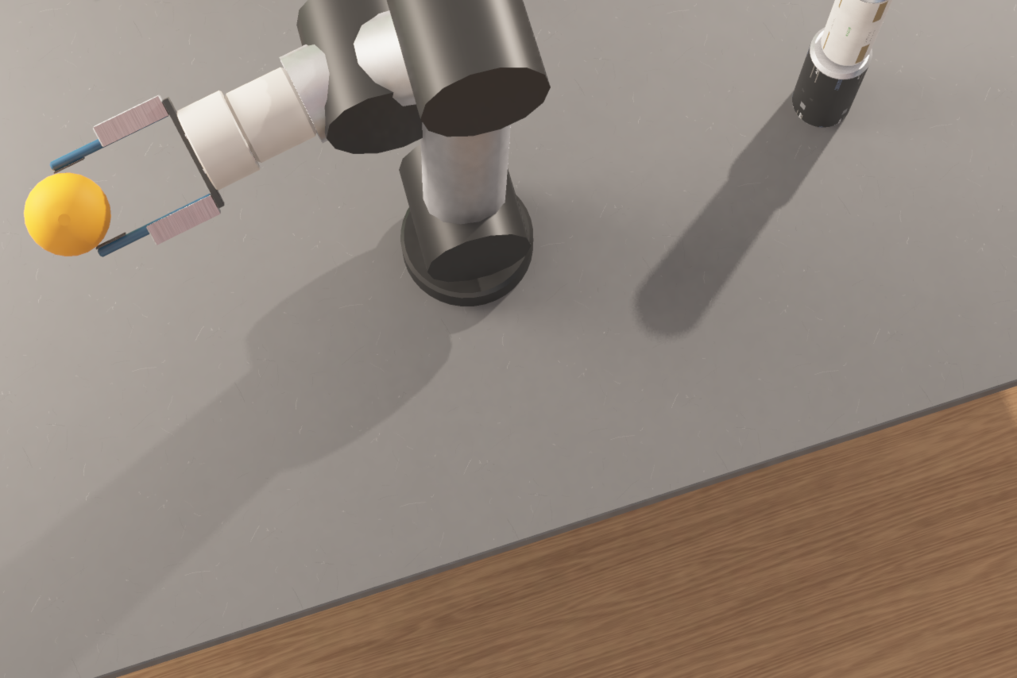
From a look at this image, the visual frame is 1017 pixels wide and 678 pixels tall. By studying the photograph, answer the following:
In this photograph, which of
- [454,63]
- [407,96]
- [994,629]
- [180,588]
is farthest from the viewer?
[994,629]

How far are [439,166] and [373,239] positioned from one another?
293 millimetres

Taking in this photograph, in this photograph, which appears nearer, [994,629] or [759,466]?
[759,466]

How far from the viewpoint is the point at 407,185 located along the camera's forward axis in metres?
1.575

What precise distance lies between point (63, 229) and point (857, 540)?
1.559m

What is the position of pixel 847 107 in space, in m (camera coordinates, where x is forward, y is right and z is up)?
(1.695, 0.375, 0.256)

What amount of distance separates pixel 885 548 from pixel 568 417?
3.441 feet

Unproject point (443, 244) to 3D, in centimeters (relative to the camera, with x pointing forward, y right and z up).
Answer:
(152.6, -6.4, 9.4)

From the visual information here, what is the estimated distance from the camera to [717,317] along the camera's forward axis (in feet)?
5.441

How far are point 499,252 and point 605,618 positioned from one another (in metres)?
1.046

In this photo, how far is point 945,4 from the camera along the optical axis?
1.780 m

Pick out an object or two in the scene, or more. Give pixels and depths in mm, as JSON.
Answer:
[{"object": "can", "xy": [826, 86], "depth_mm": 1640}]

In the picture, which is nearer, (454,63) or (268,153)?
(454,63)

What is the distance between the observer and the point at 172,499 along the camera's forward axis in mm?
1598

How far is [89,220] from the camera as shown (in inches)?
52.41

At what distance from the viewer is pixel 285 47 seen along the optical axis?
69.62 inches

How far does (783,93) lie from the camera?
5.724 ft

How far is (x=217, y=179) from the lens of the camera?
1.350 metres
